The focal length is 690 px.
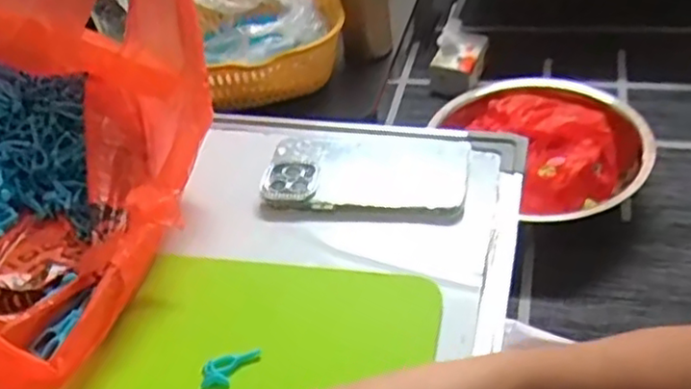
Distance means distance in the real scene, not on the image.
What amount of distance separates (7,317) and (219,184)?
0.194 meters

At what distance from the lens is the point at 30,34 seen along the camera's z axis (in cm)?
59.4

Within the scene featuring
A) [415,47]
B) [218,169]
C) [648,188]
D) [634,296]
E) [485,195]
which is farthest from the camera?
[415,47]

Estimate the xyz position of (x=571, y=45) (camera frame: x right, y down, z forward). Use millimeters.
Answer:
(474, -309, 1469)

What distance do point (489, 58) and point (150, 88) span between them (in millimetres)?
954

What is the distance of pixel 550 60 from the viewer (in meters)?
1.483

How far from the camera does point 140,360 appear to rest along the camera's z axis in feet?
1.465

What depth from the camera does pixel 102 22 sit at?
34.68 inches

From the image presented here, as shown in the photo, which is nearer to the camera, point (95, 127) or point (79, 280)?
point (79, 280)

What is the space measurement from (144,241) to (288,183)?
12.8cm

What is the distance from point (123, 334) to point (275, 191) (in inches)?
6.23

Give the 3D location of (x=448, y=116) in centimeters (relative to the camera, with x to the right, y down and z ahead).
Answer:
(17.9, -13.2, 119.9)

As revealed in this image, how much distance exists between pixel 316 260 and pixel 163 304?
0.373ft

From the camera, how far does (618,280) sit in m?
1.028

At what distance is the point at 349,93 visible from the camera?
2.792 ft

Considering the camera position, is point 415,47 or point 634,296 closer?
point 634,296

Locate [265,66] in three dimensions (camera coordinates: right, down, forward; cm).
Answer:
(-8.6, -13.6, 74.9)

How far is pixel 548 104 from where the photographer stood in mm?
1144

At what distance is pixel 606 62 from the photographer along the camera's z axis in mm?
1458

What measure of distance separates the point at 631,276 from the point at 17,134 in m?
0.854

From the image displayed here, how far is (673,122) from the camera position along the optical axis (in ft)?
4.066

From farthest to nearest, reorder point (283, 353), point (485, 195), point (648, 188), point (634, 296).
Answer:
point (648, 188)
point (634, 296)
point (485, 195)
point (283, 353)
